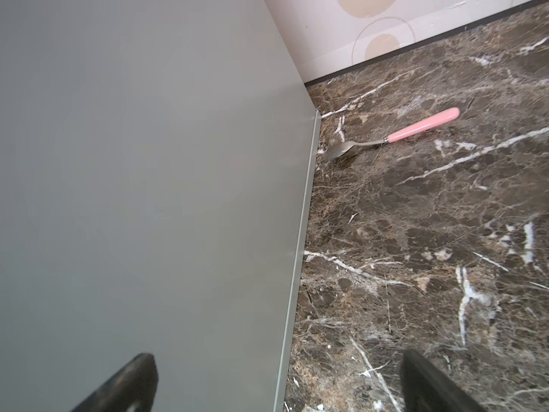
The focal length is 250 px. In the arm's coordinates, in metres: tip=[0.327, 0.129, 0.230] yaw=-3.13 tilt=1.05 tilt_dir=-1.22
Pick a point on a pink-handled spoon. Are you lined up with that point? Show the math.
Pink-handled spoon: at (424, 124)
Going straight down, the gripper lands at: (379, 365)
Error right in the image ≈ 0.107 m
Error up in the image ≈ 0.256 m
Image right, in the arm's axes = (cos(yaw), sin(yaw)) = (cos(-3.13), sin(-3.13)) = (-1.000, -0.012)
Image up, in the arm's axes = (-sin(yaw), cos(yaw)) = (0.012, -1.000)
Move = error right × image right + error up × image up = 0.107 × (-1.000, -0.012) + 0.256 × (0.012, -1.000) = (-0.104, -0.257) m
Goal = tip + move = (0.327, 0.129) + (-0.104, -0.257) = (0.223, -0.128) m
Length of the move = √((-0.104)² + (-0.257)²) = 0.277 m
Lined up (within 0.02 m)? 0.277 ≥ 0.02, so no
